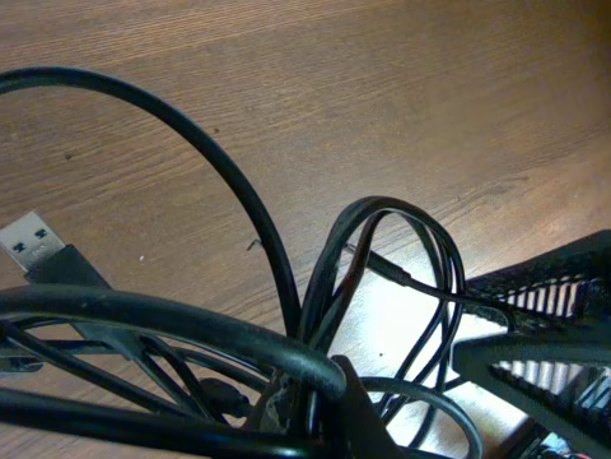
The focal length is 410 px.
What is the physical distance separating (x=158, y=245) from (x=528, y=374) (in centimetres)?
30.6

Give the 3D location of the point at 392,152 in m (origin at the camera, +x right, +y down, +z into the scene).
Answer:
(0.102, -0.090, 0.478)

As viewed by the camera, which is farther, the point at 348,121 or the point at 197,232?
the point at 348,121

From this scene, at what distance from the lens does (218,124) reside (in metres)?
0.40

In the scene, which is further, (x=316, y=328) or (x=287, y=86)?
(x=287, y=86)

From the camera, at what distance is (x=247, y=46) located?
1.346ft

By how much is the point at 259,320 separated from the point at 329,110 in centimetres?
23.1

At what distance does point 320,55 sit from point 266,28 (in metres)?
0.06

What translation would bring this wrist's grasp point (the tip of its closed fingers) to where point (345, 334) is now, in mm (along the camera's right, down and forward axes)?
(40, 79, 349)

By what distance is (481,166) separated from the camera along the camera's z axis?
53.6 cm

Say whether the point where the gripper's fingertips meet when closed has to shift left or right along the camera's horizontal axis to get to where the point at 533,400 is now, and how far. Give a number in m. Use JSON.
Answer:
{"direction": "right", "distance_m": 0.086}

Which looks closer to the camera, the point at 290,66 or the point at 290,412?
the point at 290,412

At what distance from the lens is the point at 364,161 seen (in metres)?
0.46

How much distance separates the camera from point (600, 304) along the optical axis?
185 millimetres

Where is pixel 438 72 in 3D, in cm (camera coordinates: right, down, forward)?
(16.8, -19.8, 51.2)

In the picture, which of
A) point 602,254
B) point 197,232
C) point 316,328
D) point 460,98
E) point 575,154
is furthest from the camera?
point 575,154

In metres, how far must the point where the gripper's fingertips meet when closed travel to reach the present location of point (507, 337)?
0.10

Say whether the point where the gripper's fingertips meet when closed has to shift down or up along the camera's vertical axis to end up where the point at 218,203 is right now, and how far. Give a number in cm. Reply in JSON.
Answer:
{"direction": "up", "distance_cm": 5.8}

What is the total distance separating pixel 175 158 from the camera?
379 mm

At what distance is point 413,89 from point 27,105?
39.1 centimetres

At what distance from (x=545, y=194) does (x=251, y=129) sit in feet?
1.46

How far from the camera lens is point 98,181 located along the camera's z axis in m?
0.35

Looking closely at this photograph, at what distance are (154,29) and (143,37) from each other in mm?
13

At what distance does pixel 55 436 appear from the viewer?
33.3cm

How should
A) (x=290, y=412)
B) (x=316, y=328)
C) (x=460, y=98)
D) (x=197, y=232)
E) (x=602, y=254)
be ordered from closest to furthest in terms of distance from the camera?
(x=290, y=412) < (x=316, y=328) < (x=602, y=254) < (x=197, y=232) < (x=460, y=98)

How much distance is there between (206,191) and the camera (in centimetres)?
38.9

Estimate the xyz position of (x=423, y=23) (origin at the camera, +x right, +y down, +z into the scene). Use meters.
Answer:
(0.147, -0.255, 0.505)
